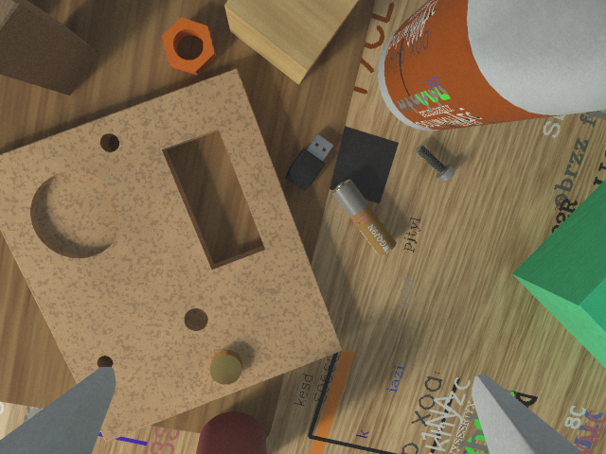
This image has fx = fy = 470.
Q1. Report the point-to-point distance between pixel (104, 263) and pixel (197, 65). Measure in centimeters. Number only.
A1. 12.5

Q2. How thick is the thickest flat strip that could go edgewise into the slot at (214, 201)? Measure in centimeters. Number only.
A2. 3.4

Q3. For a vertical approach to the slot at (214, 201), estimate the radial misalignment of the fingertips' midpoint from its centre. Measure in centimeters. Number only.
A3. 3.5

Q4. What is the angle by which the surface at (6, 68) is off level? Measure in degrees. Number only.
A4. 90

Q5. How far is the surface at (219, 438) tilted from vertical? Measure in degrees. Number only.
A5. 0

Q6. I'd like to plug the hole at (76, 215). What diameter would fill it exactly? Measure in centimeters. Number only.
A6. 5.0

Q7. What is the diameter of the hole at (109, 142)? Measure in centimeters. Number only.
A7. 1.0

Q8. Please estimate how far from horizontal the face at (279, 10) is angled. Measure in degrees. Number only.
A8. 0

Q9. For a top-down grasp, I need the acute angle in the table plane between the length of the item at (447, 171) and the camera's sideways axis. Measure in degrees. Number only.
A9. 41

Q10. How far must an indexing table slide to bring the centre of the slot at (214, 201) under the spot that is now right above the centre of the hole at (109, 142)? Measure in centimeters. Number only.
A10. 6.6

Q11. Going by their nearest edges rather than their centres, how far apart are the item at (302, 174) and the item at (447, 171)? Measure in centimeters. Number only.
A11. 5.1

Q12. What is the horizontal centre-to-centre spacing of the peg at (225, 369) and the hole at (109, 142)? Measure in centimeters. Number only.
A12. 14.8

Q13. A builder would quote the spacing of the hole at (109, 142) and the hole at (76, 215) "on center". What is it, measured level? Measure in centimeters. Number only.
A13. 4.6

